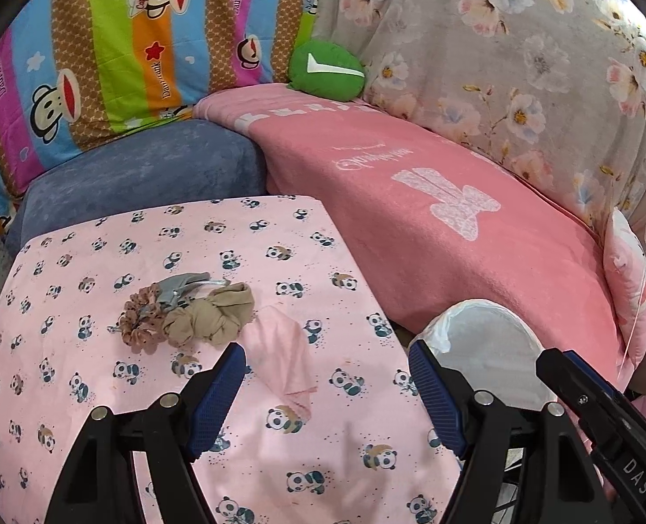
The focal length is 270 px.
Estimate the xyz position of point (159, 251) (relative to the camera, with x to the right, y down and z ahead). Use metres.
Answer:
(-0.238, -0.018, 0.342)

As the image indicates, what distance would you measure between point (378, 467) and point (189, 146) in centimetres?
80.7

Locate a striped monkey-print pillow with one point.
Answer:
(123, 60)

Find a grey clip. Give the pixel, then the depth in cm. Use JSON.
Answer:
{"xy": [177, 286], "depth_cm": 26.3}

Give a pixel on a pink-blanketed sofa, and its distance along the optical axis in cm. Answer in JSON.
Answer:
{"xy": [453, 214], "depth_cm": 46.7}

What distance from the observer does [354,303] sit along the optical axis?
13.34 inches

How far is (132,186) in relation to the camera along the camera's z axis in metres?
0.490

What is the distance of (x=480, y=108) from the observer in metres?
0.746

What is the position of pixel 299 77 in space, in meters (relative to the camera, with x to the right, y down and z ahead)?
(-0.104, -0.813, 0.989)

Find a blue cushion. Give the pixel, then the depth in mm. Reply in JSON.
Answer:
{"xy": [145, 174], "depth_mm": 521}

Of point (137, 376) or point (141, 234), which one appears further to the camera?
point (141, 234)

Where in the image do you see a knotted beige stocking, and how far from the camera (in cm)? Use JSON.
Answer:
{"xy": [209, 319], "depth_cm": 25.2}

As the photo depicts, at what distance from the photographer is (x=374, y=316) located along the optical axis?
13.00 inches

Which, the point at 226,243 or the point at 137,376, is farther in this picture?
the point at 226,243

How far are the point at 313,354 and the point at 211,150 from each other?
61.4 centimetres

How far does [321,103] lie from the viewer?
90.0cm

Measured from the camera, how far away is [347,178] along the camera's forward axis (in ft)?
1.692

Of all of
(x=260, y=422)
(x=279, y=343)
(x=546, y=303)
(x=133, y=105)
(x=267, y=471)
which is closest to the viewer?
(x=267, y=471)

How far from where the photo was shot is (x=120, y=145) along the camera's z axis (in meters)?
0.622

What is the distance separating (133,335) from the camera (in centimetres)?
22.5

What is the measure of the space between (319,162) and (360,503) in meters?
0.577

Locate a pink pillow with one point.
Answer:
(630, 267)

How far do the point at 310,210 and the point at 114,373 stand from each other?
394mm
